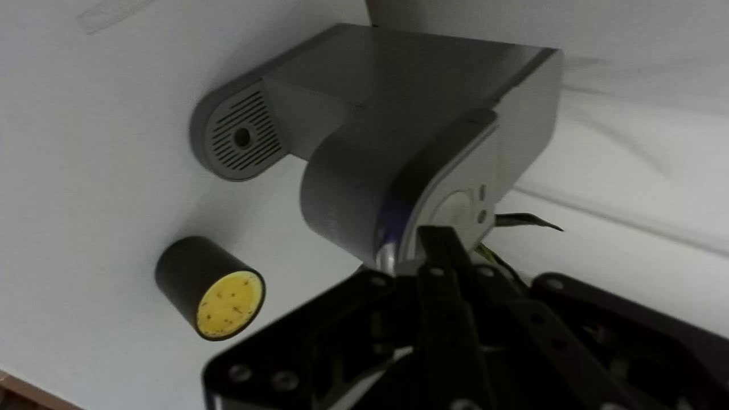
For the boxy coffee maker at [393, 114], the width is 36.0 cm.
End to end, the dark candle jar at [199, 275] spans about 12.4 cm.
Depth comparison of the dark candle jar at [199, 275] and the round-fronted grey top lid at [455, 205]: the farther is the dark candle jar.
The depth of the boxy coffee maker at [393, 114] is 36.6 cm.
